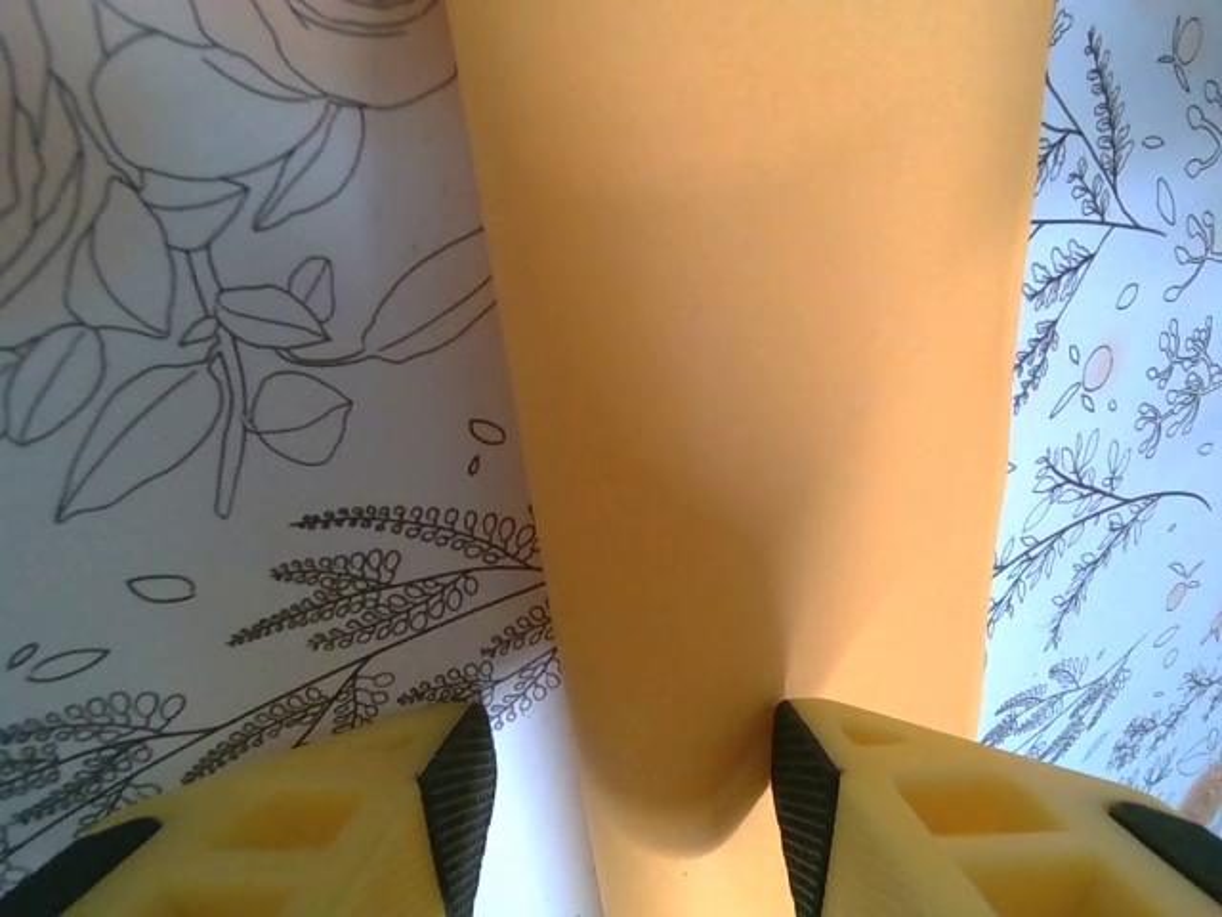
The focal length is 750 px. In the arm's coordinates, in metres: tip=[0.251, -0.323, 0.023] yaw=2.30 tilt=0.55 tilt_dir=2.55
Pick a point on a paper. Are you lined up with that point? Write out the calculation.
Paper: at (270, 530)
Spot straight below the gripper: (619, 718)
Offset right in the picture ≈ -0.035 m
Offset up in the picture ≈ 0.033 m
Picture right, in the arm's axes = (cos(yaw), sin(yaw)) = (cos(2.30), sin(2.30)) = (-0.666, 0.746)
Picture up, in the arm's axes = (-sin(yaw), cos(yaw)) = (-0.746, -0.666)
Move = offset right × picture right + offset up × picture up = -0.035 × (-0.666, 0.746) + 0.033 × (-0.746, -0.666) = (-0.001, -0.048) m
Goal = tip + move = (0.251, -0.323) + (-0.001, -0.048) = (0.250, -0.371) m
Length of the move = √((-0.001)² + (-0.048)²) = 0.048 m
Lined up (within 0.02 m)? 0.048 ≥ 0.02, so no
